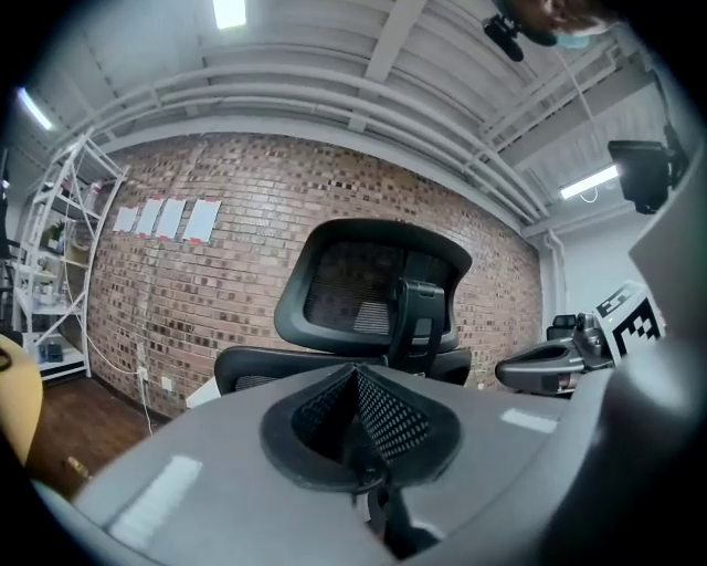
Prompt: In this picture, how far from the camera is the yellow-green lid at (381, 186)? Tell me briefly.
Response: I'd need a view that shows the yellow-green lid, and this one doesn't.

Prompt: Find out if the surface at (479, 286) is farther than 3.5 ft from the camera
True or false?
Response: True.

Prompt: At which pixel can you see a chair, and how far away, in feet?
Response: (376, 297), 0.7 ft

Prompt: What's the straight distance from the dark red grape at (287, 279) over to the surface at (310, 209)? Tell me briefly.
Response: I can't find the dark red grape in this picture.

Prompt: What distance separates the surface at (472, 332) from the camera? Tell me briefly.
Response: The z-distance from the camera to the surface at (472, 332) is 4.2 ft.

